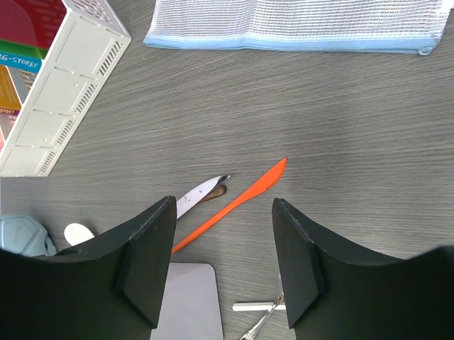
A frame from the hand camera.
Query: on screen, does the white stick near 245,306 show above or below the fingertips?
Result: below
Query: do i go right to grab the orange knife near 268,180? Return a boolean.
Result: true
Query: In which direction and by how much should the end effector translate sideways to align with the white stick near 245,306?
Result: right by 21 millimeters
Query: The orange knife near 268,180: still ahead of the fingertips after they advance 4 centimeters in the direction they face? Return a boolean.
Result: true
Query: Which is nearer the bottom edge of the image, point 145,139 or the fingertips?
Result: the fingertips
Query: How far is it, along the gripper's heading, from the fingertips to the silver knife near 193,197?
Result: 99 millimeters
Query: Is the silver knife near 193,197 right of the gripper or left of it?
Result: left
